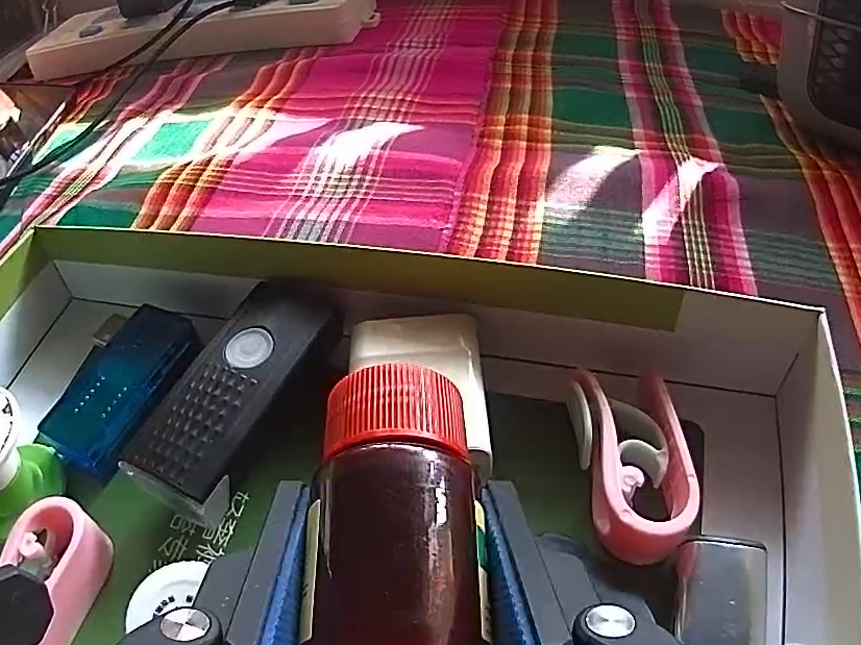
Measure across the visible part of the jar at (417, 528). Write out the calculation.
Real span ≈ 3.0 cm
Edge pixels: (308, 528), (483, 528)
Span in the image = 483 - 308 = 175 px
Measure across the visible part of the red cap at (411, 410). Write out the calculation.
Real span ≈ 2.5 cm
Edge pixels: (326, 411), (462, 410)
Span in the image = √((462 - 326)² + (411 - 410)²) = 136 px
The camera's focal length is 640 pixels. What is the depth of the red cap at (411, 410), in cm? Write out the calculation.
Depth = focal length × real span / span in the image = 640 × 2.5 / 136 = 11.8 cm
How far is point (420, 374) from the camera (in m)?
0.119
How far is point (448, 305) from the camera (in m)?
0.166
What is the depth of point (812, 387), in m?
0.130
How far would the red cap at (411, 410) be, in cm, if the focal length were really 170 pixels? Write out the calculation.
Depth = focal length × real span / span in the image = 170 × 2.5 / 136 = 3.1 cm
